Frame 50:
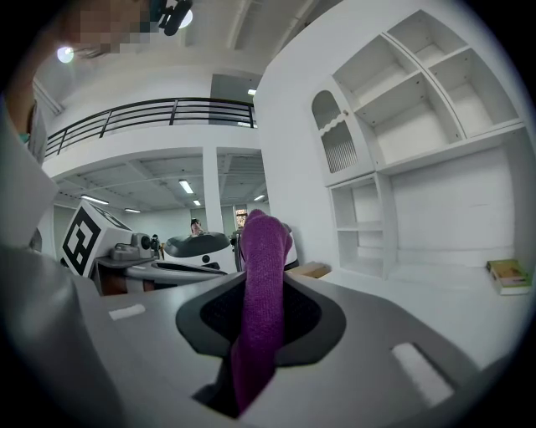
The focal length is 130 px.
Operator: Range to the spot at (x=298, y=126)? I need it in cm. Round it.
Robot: ~118 cm
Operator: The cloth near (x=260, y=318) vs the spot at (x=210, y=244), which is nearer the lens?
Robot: the cloth near (x=260, y=318)
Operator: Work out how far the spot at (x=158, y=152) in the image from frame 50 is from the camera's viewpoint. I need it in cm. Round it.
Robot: ~152 cm
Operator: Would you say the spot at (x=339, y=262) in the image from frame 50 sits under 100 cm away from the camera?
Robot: yes
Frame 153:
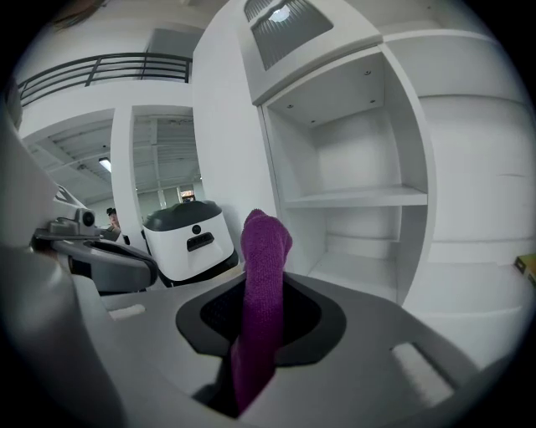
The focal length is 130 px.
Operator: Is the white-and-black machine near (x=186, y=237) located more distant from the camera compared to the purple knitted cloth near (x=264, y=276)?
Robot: yes
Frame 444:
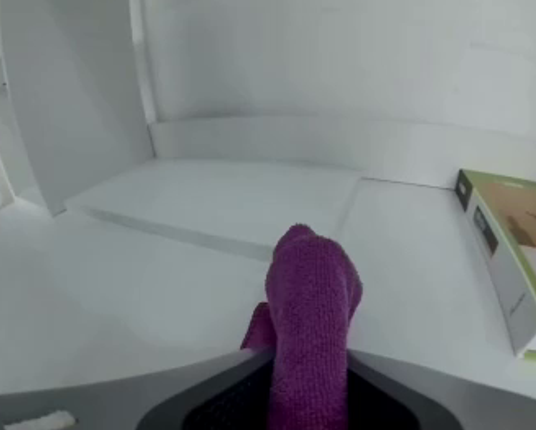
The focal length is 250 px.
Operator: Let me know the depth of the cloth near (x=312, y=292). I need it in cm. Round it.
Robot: ~9 cm
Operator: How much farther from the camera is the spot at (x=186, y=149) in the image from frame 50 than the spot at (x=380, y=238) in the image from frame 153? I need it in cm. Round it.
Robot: 133 cm
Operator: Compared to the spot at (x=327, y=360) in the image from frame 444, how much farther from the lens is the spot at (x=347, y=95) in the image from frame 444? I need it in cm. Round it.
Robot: ~23 cm
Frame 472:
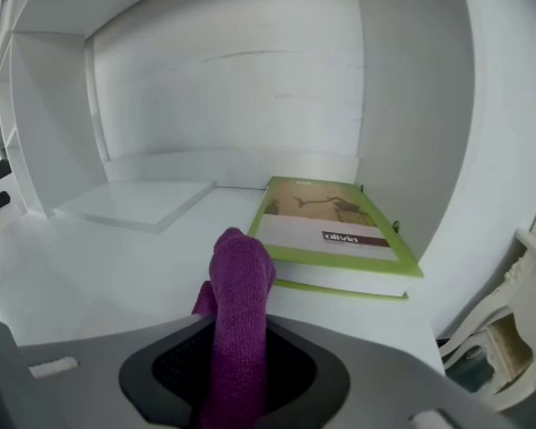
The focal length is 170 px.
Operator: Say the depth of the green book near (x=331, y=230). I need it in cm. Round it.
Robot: ~17 cm
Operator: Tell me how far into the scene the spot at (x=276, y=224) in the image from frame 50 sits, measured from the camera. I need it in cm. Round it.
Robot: ~10 cm
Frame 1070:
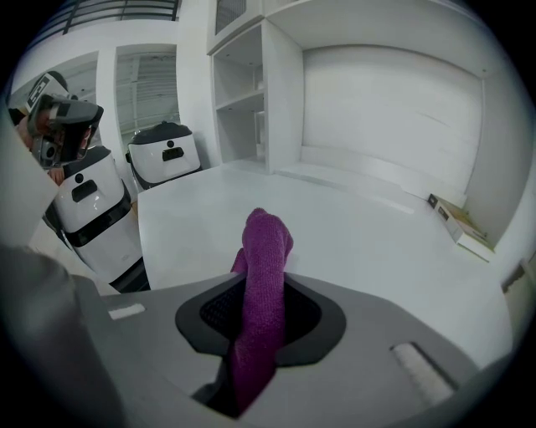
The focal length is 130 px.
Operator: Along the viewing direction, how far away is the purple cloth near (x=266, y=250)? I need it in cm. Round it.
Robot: ~9 cm
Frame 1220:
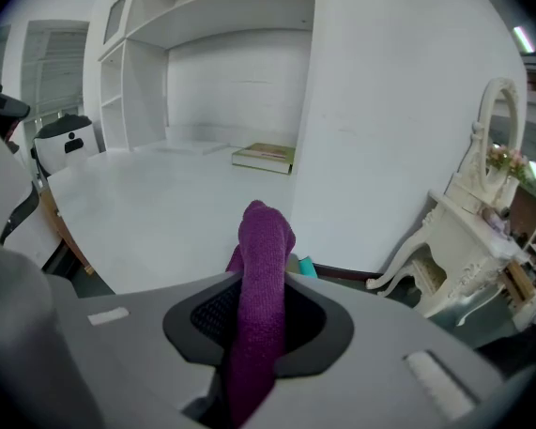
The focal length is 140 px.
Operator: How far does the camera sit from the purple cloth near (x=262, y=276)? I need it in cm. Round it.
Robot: ~8 cm
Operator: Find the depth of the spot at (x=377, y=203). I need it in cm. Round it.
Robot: ~59 cm
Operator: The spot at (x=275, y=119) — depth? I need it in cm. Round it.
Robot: ~49 cm
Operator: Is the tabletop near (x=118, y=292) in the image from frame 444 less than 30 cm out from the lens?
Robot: yes
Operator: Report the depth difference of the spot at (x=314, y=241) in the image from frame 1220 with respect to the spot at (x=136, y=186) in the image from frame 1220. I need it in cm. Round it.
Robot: ~58 cm
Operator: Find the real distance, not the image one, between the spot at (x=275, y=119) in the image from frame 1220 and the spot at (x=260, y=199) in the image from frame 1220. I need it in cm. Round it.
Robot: ~43 cm
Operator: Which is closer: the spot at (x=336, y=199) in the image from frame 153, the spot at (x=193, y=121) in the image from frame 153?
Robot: the spot at (x=336, y=199) in the image from frame 153
